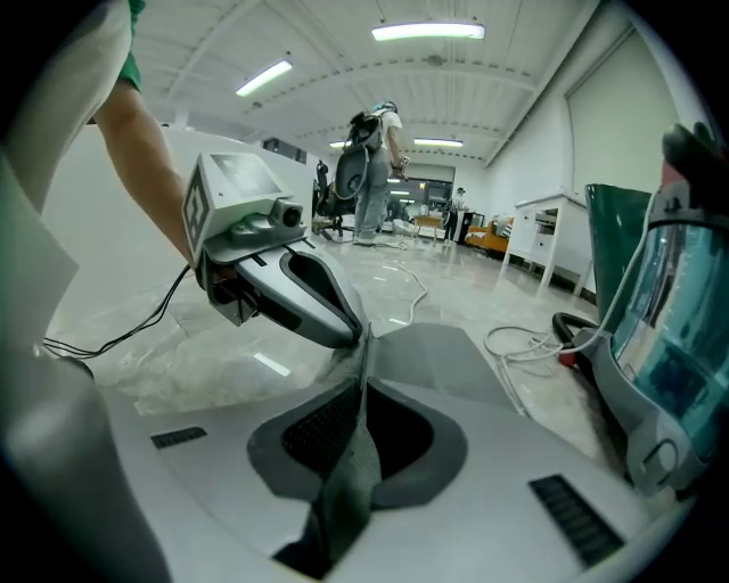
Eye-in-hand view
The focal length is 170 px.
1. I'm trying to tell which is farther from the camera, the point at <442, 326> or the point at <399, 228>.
point at <399, 228>
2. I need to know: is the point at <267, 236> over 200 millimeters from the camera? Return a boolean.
false
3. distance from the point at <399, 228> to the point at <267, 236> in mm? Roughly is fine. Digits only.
5501
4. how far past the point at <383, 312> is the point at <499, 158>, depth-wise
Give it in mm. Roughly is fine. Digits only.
2555
